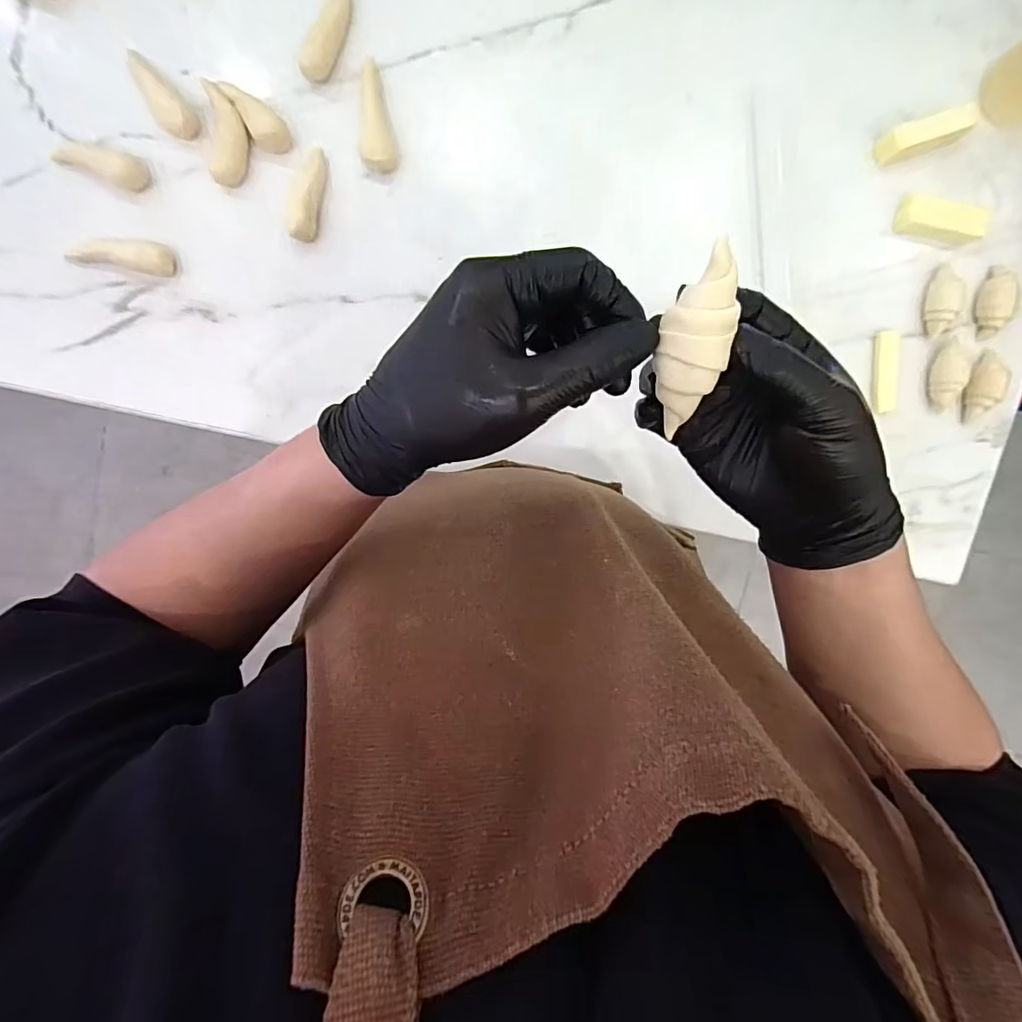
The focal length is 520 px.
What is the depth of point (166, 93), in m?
0.45
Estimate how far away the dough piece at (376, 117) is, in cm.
47.1
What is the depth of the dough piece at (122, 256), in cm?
47.0
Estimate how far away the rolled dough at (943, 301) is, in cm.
51.2
